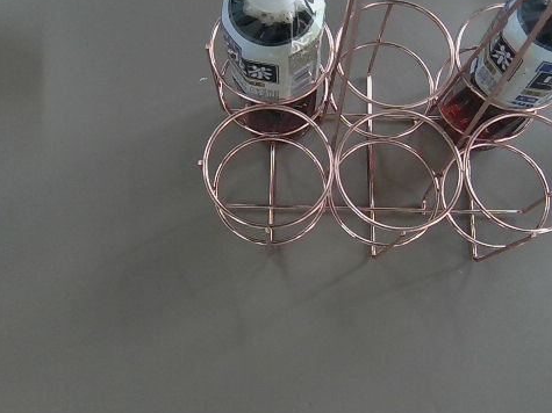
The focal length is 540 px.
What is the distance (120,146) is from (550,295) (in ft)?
1.297

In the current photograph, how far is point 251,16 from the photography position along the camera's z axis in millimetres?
304

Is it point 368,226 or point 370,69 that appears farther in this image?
point 370,69

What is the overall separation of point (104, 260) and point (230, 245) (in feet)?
0.345

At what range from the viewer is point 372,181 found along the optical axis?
0.476 m

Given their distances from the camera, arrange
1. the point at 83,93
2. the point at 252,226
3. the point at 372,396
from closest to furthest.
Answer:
1. the point at 372,396
2. the point at 252,226
3. the point at 83,93

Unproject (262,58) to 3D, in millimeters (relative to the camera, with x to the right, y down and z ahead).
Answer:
(-8, -87, 320)

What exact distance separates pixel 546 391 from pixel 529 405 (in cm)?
1.9

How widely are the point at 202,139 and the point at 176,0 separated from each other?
0.479 feet

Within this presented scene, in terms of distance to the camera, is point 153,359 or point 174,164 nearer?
point 153,359

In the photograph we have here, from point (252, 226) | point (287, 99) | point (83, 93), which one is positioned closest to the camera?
point (287, 99)

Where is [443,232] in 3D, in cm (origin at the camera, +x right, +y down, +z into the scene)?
(14.6, 2.3, 46.5)

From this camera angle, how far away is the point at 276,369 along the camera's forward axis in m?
0.436

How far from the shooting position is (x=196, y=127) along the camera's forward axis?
1.613ft

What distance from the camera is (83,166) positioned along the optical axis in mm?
483

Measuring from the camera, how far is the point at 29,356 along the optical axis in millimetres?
441

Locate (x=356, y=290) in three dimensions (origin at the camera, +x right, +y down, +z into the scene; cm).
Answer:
(6.8, 7.1, 45.2)

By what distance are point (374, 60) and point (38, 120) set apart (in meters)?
0.310

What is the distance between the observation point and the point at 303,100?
38.5cm

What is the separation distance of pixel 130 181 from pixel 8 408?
0.202m

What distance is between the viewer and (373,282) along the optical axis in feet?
1.488

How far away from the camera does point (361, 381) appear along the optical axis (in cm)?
43.3

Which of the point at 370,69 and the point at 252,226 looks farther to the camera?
the point at 370,69
